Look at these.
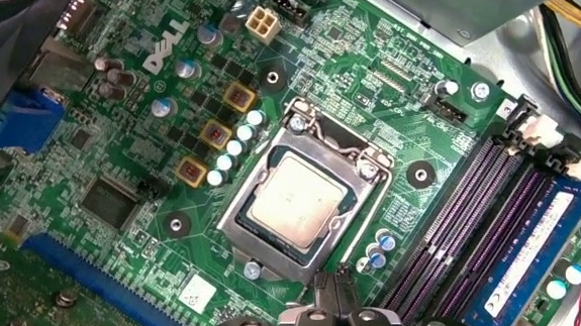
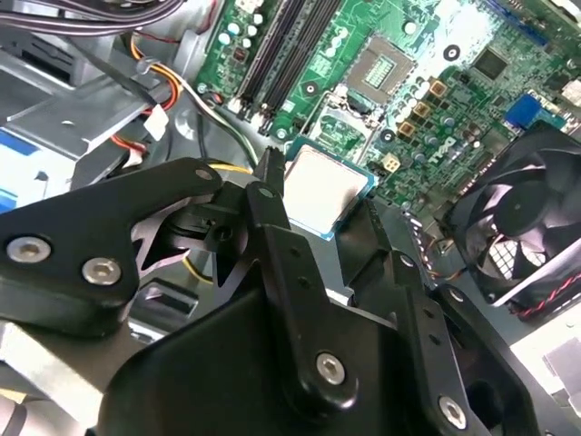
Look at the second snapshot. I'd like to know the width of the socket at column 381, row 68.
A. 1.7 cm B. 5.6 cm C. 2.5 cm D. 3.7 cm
D. 3.7 cm
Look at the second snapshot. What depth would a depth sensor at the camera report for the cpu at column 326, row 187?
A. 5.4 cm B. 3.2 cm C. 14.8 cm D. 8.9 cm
C. 14.8 cm
